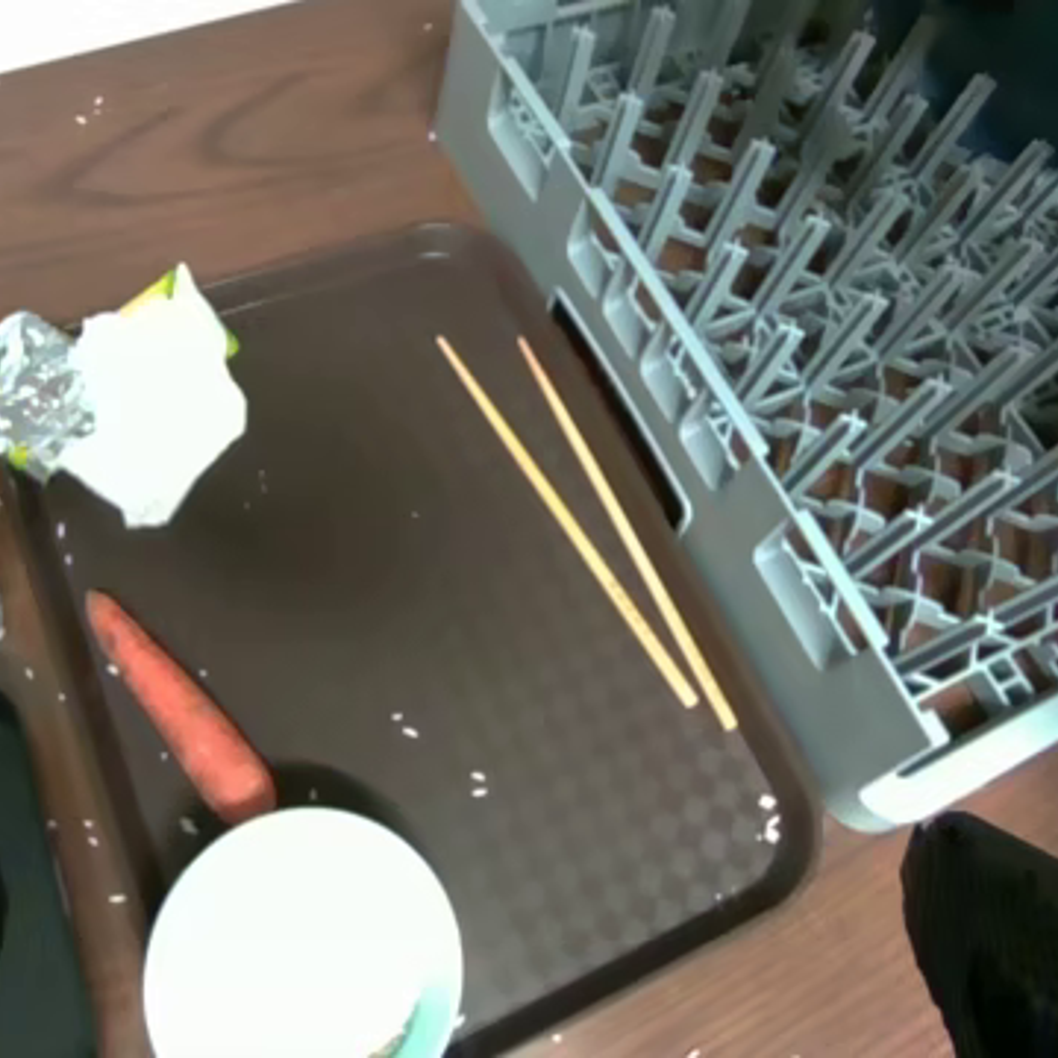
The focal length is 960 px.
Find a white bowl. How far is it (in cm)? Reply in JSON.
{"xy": [304, 968], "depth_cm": 39.4}
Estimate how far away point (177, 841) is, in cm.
41.7
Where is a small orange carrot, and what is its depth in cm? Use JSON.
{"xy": [230, 777], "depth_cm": 40.6}
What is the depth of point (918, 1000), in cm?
42.5
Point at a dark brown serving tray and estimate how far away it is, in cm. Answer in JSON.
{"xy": [362, 583], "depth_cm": 47.3}
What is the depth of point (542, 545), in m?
0.491
